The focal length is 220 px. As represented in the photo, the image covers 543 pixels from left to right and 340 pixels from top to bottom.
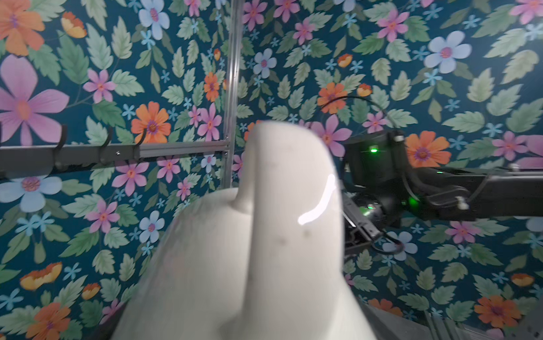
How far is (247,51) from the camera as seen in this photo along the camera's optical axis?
0.842 meters

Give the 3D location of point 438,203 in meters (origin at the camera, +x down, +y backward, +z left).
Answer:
(0.040, -0.296, -0.203)

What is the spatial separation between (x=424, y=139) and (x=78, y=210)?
885 mm

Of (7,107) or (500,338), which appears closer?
(7,107)

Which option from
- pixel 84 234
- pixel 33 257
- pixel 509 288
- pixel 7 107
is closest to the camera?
pixel 7 107

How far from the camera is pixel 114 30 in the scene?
412 mm

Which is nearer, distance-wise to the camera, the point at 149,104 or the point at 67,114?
the point at 67,114

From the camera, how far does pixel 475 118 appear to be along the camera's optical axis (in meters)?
0.645

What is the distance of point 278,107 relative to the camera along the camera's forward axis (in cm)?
82.6

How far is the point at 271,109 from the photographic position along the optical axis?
2.750 feet

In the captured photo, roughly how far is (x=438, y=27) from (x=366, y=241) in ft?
2.202

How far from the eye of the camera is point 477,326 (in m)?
0.667

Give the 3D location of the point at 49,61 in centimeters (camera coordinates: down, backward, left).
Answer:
(-16.4, -32.8, 35.7)

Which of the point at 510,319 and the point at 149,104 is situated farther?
the point at 510,319

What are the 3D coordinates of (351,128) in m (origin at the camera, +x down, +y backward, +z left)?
(-0.121, -0.748, -0.250)

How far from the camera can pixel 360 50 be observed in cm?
71.6

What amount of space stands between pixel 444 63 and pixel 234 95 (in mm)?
624

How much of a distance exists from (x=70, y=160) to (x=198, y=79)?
1.334 feet

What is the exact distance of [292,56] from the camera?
0.789 meters

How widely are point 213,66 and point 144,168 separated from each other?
1.227 ft

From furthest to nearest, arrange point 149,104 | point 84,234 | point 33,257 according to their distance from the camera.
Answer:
1. point 149,104
2. point 84,234
3. point 33,257

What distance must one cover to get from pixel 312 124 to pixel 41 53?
2.246ft

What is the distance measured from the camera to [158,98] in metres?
0.538
